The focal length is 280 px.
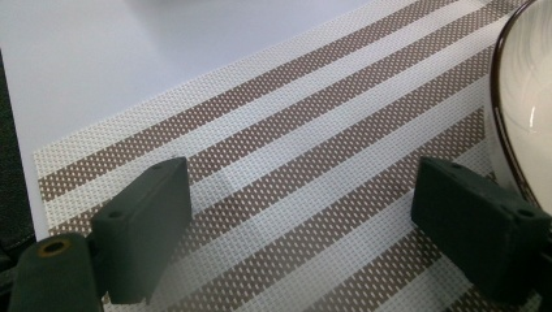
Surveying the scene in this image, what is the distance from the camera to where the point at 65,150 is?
0.384ft

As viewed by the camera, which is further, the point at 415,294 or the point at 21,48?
the point at 21,48

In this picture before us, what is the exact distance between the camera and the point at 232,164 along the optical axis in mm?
113

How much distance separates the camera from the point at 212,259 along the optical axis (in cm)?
9.6

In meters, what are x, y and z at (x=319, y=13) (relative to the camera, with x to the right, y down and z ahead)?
(0.025, -0.079, 0.157)

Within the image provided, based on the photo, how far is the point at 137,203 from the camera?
0.212 ft

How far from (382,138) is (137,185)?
0.093m

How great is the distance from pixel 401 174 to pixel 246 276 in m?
0.069

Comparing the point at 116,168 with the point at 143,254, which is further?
the point at 116,168

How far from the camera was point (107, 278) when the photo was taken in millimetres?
61

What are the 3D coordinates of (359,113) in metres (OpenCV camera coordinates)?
(0.037, -0.018, 0.123)

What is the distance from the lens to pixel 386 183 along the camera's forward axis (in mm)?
108

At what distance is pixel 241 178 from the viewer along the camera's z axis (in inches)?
4.32

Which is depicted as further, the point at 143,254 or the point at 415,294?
the point at 415,294

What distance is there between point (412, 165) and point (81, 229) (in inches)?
4.96

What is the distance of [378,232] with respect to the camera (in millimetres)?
99

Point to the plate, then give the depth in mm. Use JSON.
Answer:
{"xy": [527, 105], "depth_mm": 113}

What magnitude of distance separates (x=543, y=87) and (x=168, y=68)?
166 millimetres
